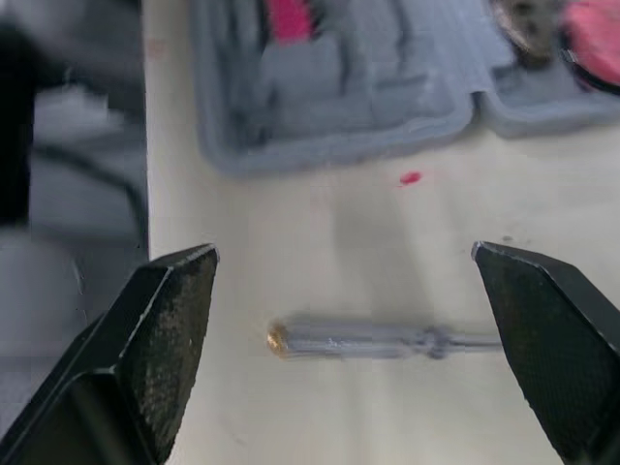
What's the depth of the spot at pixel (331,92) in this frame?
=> ~16.8cm
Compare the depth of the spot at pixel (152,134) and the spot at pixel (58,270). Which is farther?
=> the spot at pixel (58,270)
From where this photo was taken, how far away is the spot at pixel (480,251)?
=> ~9.8cm
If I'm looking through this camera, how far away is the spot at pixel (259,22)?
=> ~17.3cm
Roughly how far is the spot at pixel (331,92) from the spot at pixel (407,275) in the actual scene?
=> ~8.6cm
